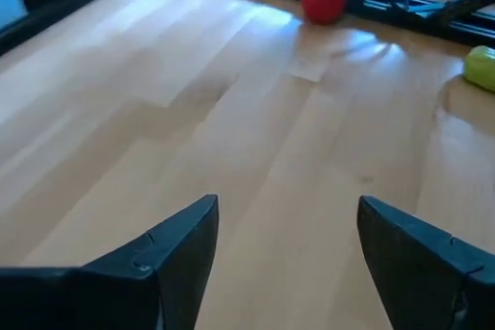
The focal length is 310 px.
The straight-line distance between the gripper tips and the red tomato at column 320, row 3 is 430 millimetres.
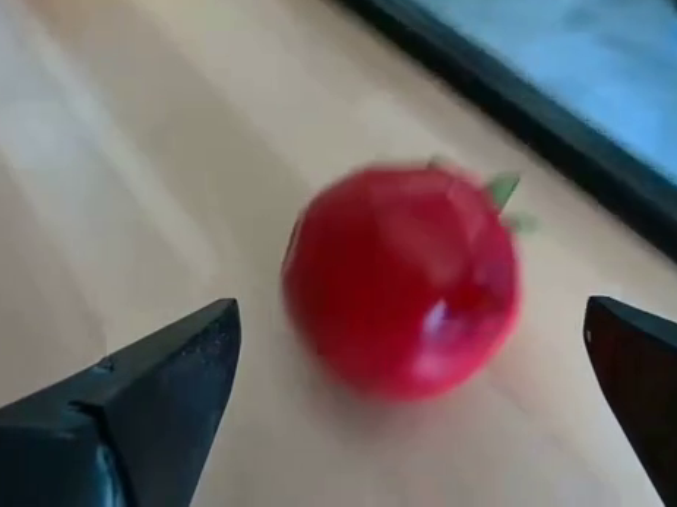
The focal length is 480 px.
The straight-line distance between the gripper tips and the tomato is 14 millimetres.
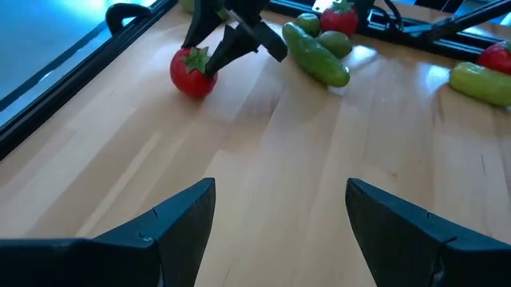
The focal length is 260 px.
The straight-line distance between the gripper tips and the green calyx at column 196, row 60 is 303 millimetres.
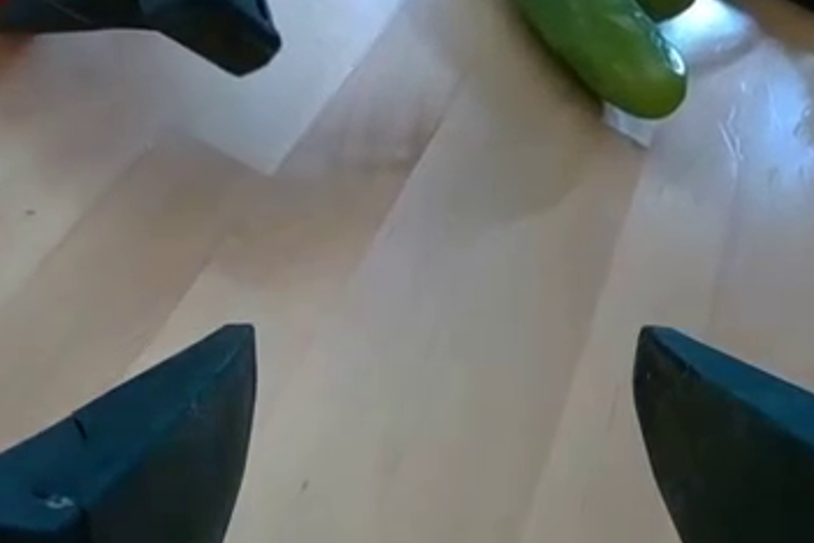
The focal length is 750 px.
The straight-line distance between the gripper tips and the green cucumber at column 580, row 8 is 297 millimetres.
